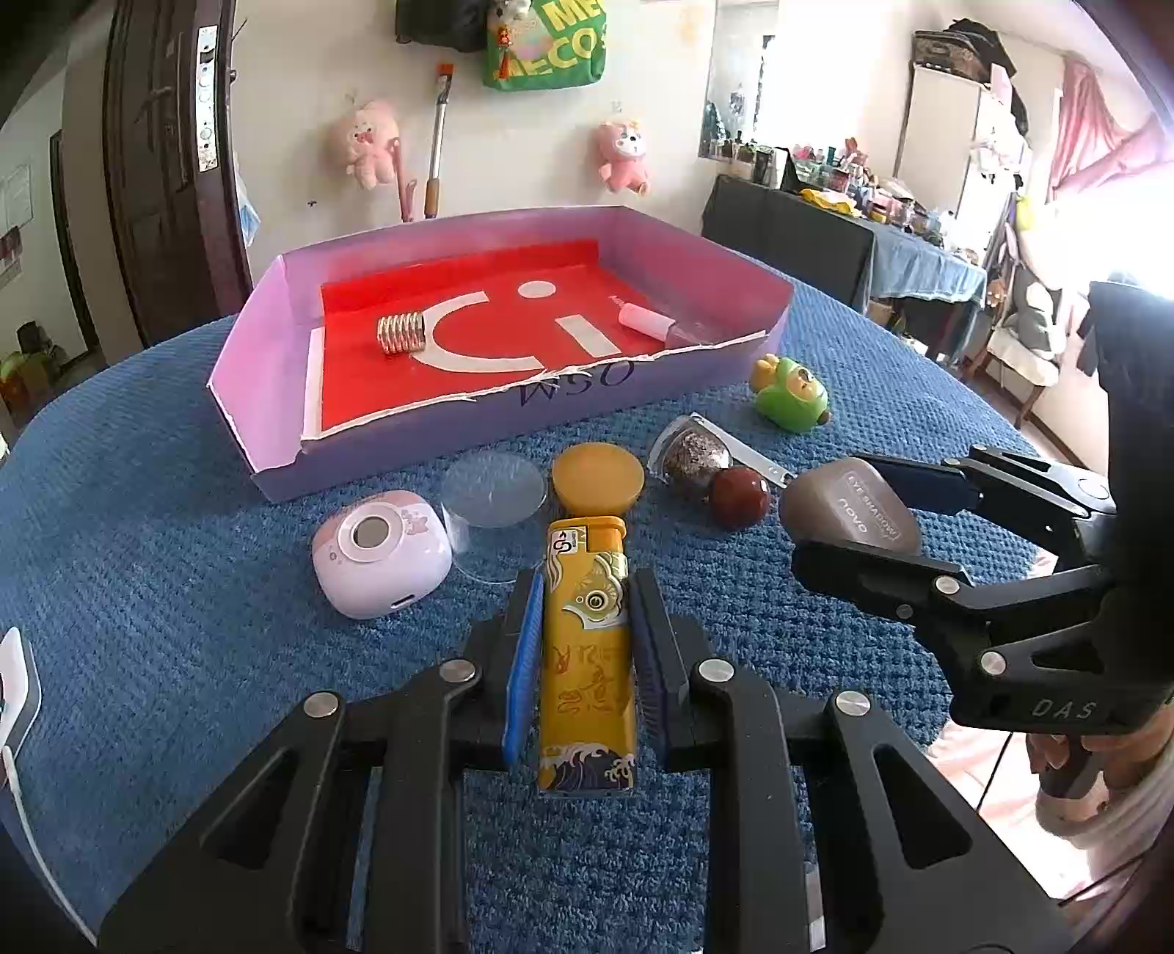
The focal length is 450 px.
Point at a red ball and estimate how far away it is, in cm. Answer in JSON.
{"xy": [739, 494], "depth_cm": 17.6}
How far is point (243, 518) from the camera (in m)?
0.169
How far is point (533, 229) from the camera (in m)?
0.361
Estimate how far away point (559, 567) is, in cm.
12.1
